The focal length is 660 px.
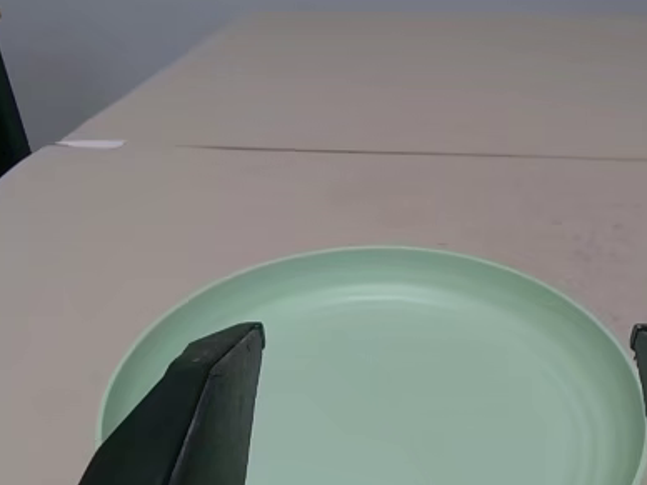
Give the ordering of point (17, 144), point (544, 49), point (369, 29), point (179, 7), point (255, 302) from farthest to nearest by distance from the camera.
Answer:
1. point (179, 7)
2. point (17, 144)
3. point (369, 29)
4. point (544, 49)
5. point (255, 302)

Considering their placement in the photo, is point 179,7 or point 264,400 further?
point 179,7

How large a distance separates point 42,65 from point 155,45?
29.4cm

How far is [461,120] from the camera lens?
552 millimetres

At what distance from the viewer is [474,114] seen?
1.864 ft

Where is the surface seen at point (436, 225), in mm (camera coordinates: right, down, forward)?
(67, -10, 387)

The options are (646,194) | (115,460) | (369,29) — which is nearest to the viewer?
(115,460)

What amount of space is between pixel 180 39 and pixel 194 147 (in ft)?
3.78

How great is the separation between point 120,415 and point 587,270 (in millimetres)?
236

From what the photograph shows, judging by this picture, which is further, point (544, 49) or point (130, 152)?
point (544, 49)

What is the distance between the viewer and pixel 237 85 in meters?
0.68

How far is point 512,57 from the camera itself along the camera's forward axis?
29.24 inches

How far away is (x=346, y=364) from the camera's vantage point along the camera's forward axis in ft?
0.87

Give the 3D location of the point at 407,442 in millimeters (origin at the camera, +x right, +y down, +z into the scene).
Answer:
(30, 71, 224)

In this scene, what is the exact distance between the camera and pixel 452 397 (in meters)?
0.24

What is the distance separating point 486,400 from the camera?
0.780ft

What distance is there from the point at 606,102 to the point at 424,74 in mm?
193

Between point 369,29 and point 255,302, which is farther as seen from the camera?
point 369,29

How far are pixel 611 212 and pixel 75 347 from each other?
30.7 cm

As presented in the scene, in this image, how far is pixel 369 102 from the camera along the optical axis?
2.006 feet

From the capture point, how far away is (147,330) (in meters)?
0.26

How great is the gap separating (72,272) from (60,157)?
18.9cm

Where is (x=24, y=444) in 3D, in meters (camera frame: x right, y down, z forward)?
(-0.110, 0.075, 0.248)
